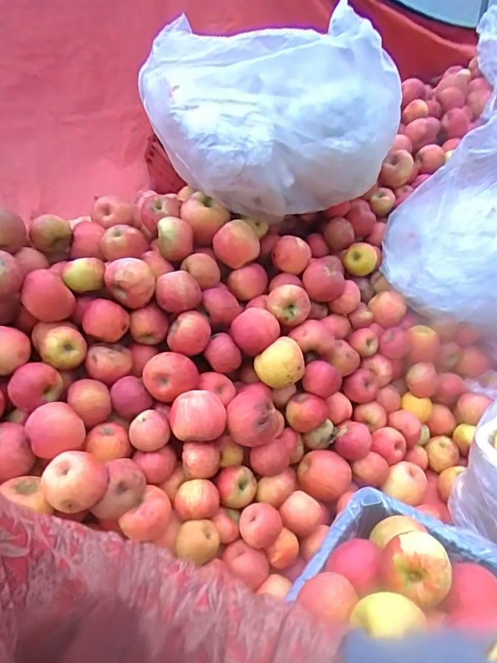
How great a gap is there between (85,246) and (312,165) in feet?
1.438

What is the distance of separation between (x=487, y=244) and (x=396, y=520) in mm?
615

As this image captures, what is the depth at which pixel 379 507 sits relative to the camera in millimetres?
567

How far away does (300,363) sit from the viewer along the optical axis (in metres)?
0.803

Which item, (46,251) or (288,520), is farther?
(46,251)

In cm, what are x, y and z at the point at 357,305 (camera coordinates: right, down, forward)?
(23.3, -5.5, 95.7)

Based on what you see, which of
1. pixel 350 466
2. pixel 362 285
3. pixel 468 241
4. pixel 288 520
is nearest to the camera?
pixel 288 520

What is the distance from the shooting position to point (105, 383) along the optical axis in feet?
2.566

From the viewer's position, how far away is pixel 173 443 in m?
0.763

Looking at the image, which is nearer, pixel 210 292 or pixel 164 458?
pixel 164 458

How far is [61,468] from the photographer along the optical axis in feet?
2.104

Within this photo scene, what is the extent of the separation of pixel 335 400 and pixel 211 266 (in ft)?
1.164

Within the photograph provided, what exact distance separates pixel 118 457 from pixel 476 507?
590mm

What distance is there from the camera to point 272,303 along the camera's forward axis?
83.2 cm

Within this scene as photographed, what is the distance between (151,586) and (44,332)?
0.560 m

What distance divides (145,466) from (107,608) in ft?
1.440

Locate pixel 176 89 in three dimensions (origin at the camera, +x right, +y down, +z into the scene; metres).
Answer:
(-0.129, -0.440, 0.875)

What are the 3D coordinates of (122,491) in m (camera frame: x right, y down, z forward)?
(-0.189, 0.242, 0.676)

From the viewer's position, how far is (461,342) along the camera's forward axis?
3.213 ft

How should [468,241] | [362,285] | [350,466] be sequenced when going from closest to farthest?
[350,466] → [468,241] → [362,285]

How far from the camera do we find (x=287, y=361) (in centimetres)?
76.9

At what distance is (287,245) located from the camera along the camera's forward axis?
0.907m
